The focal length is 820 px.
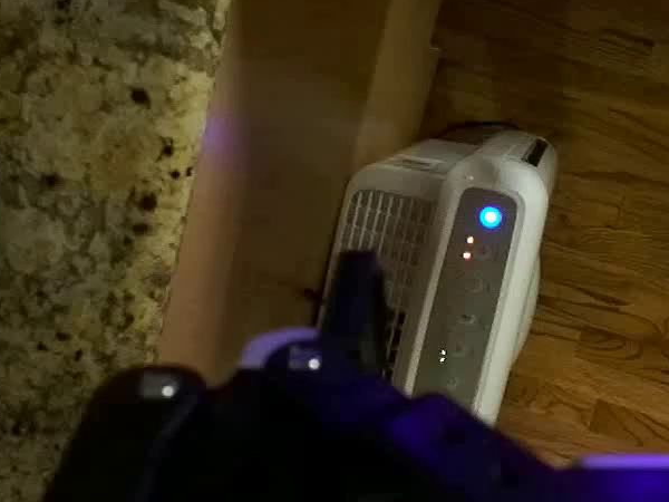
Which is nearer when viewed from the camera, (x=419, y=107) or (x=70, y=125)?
(x=70, y=125)

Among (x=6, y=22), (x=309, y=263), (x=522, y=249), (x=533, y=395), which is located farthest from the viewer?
(x=533, y=395)

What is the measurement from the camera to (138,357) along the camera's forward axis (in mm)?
449

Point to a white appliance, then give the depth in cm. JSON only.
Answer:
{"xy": [459, 293], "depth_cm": 87.2}

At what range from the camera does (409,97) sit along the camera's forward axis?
1205 millimetres

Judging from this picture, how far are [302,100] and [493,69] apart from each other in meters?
0.557

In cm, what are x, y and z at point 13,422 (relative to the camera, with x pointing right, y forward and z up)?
(-17.1, 47.7, -9.2)

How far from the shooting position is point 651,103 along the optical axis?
1.195 m

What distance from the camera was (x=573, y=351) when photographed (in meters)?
1.313

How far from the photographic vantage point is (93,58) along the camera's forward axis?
1.370 feet

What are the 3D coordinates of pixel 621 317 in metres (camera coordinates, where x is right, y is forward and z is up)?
(0.463, 1.277, -0.108)

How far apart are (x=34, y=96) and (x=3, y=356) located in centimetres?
14.1

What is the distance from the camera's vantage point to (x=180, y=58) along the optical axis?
0.407 m

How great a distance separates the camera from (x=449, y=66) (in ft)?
4.164

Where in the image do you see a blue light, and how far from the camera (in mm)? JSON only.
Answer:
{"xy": [492, 216], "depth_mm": 845}

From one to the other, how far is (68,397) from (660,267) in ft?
3.339

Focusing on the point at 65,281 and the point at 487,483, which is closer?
the point at 487,483

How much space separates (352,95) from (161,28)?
1.801 feet

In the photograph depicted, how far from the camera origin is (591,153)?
48.70 inches
